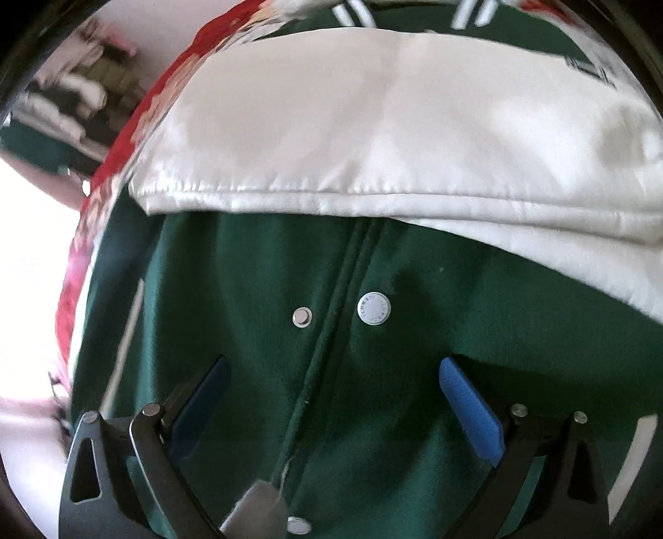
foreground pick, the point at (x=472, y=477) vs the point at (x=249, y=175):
The point at (x=472, y=477).
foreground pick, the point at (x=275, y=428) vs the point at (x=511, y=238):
The point at (x=511, y=238).
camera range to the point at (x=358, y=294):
11.5 centimeters.
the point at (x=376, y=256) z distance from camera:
11.8 centimeters.
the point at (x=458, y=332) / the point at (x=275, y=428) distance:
10.0 centimeters.
